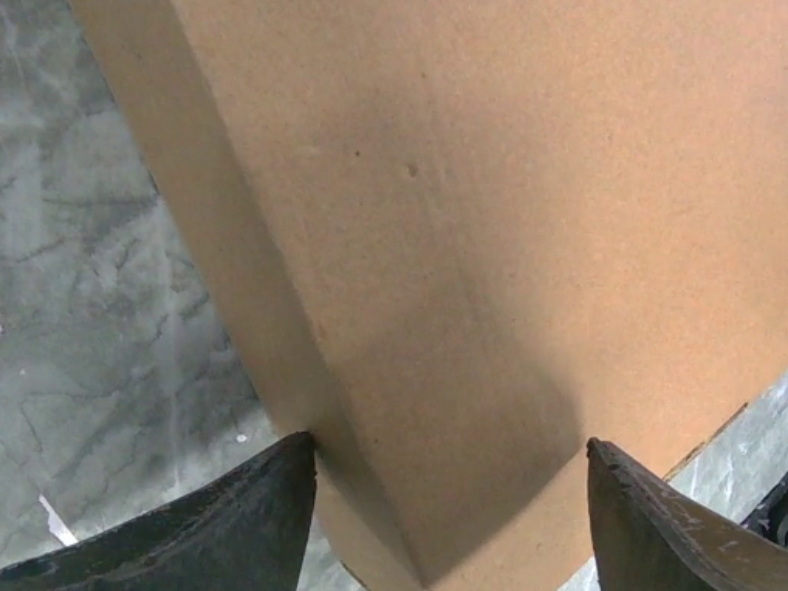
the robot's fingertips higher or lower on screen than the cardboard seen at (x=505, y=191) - Lower.
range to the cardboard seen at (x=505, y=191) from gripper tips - 6 cm.
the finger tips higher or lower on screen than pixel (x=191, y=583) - Higher.
